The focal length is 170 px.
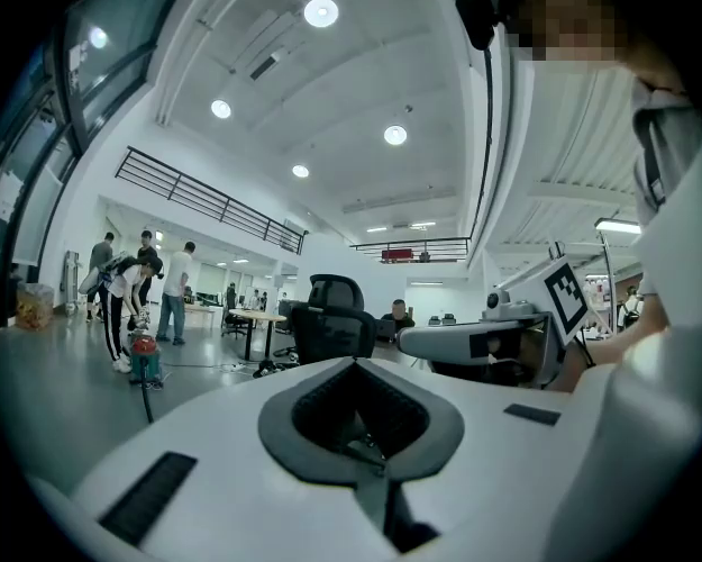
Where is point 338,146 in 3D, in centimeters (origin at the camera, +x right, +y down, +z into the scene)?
(-43.3, -455.1, 482.4)

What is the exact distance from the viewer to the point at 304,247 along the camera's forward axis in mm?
6440

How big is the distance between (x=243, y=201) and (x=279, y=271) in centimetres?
262.6

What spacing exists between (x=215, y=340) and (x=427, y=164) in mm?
8154

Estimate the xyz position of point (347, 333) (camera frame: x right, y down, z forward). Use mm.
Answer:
(-15, 233, 739)

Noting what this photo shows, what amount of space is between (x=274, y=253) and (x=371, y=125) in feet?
17.008

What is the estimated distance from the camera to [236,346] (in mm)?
2955

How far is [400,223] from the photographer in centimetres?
916.5

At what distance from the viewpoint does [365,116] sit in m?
3.653

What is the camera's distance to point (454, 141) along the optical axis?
153.13 inches

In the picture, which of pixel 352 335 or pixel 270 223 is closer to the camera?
pixel 352 335

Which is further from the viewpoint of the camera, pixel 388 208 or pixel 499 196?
pixel 388 208

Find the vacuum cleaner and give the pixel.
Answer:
[142, 356]

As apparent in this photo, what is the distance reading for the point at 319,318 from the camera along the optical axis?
2.684ft

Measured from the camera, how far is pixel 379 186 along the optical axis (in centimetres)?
657.5

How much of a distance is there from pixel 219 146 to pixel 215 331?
5378mm

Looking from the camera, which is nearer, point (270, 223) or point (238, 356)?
point (238, 356)

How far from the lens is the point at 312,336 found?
0.854 metres
